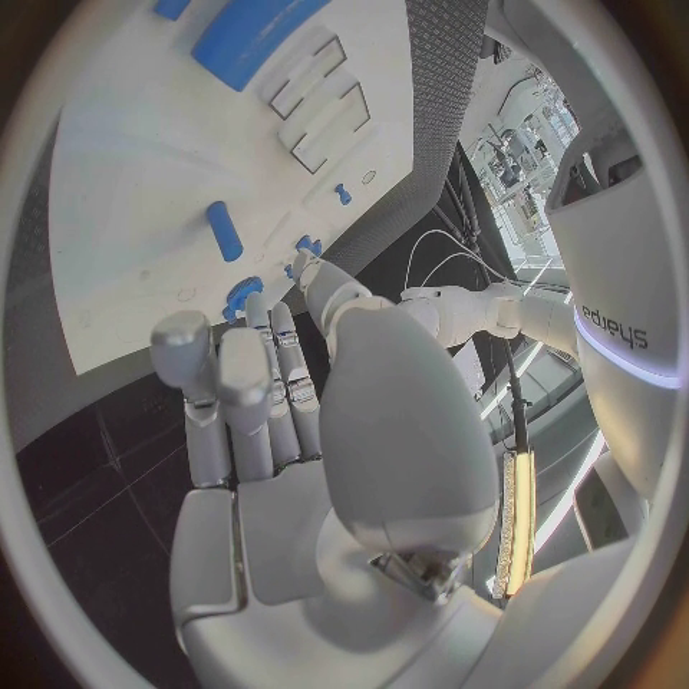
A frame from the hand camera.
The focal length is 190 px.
distance from camera to pixel (283, 264):
305 millimeters
distance from camera to pixel (218, 210):
124 millimeters
distance from camera to pixel (327, 234):
313 millimeters
distance from camera to pixel (356, 243):
454 millimeters
distance from camera to pixel (313, 162):
138 millimeters
distance from camera to pixel (177, 214):
107 millimeters
